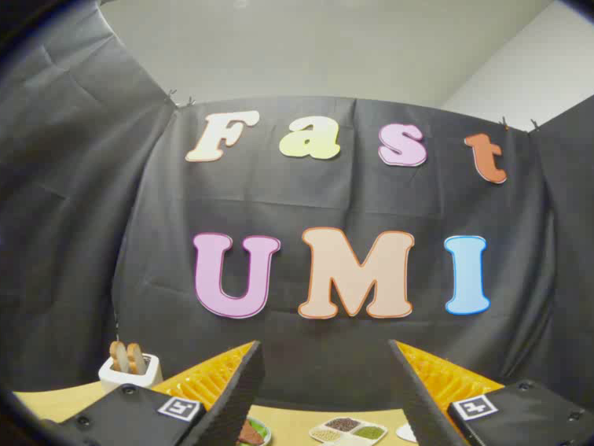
**For this image, determine the depth of pixel (193, 109).**
1107 mm, roughly.

**Measure the straight-line distance from pixel (305, 162) to pixel (272, 56).**
About 1915 mm.

**From this vantage point, how far off is pixel (350, 76)?**
Close to 2122 mm.

